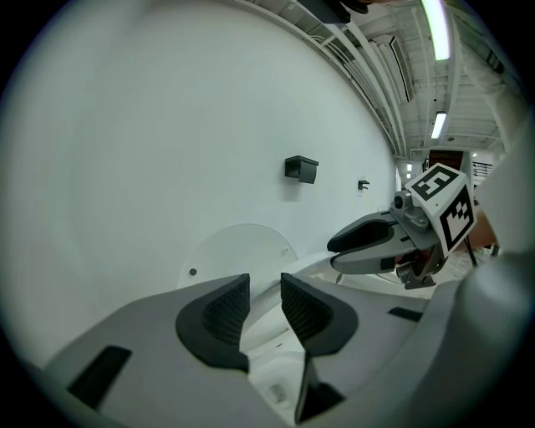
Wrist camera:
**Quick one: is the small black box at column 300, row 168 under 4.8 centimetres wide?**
No.

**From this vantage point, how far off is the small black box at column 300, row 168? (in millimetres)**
Roughly 603 millimetres.

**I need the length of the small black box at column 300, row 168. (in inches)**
Roughly 7 inches.

